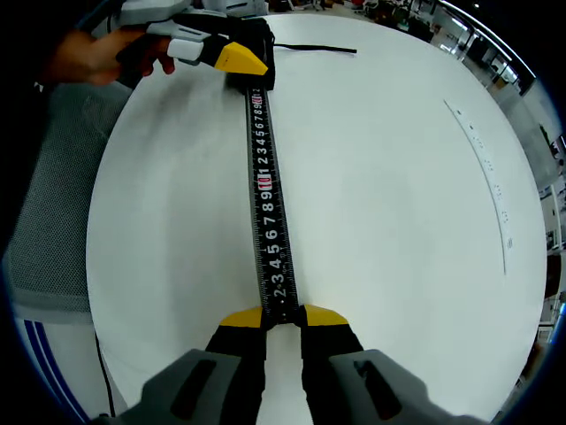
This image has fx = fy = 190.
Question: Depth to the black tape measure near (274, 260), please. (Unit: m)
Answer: 0.111

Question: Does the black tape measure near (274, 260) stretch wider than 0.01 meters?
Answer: Yep

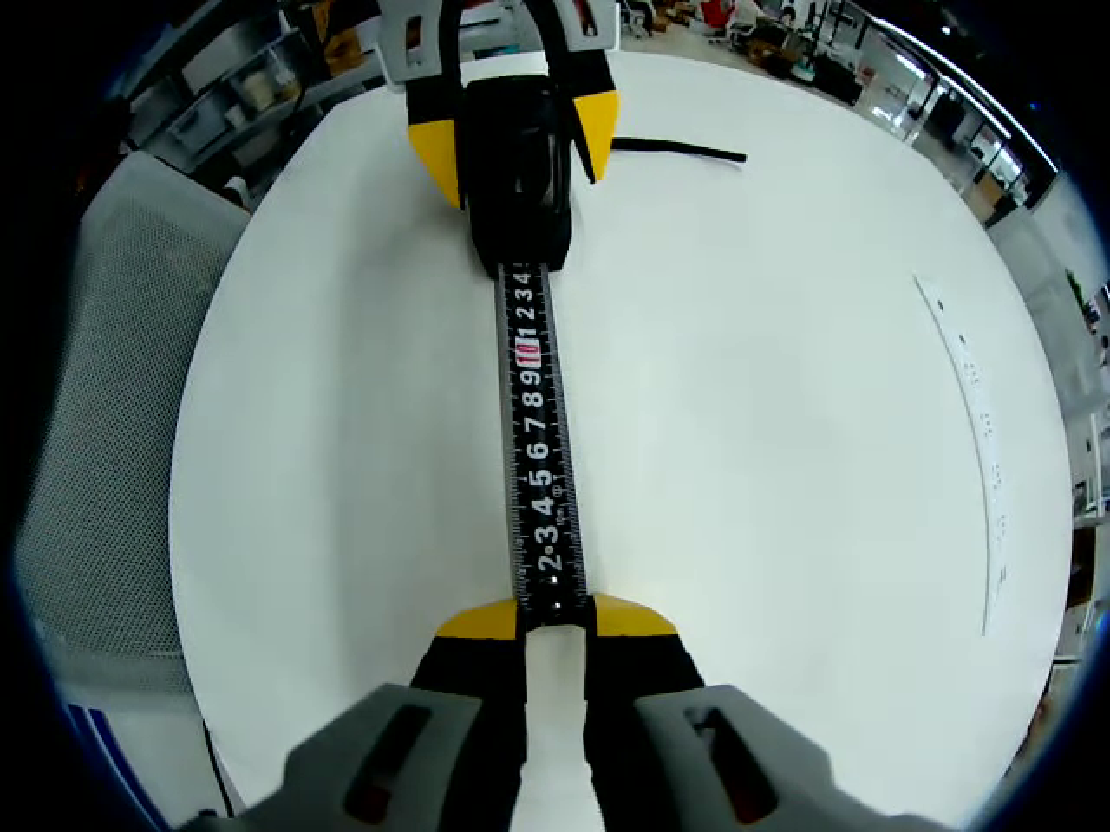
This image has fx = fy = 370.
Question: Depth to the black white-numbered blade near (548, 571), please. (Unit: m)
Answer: 0.112

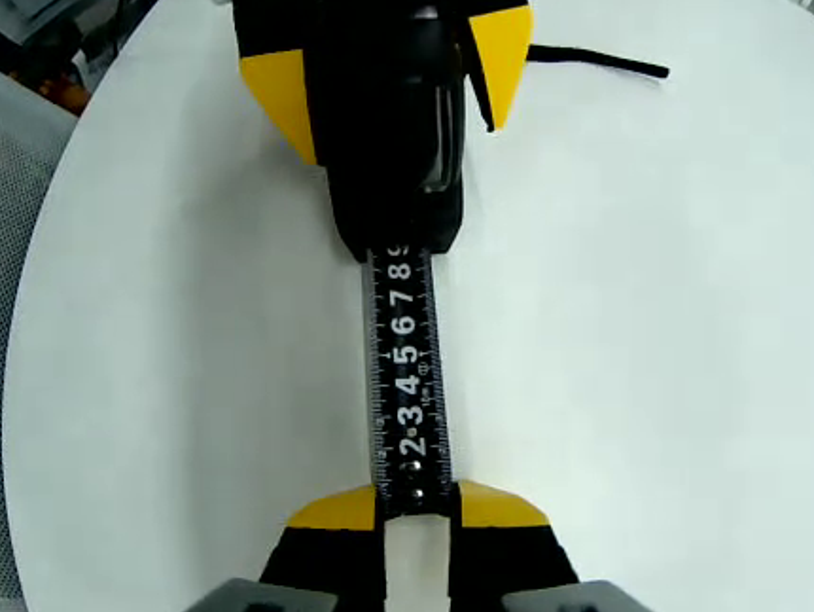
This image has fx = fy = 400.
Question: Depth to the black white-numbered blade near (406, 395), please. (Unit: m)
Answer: 0.121

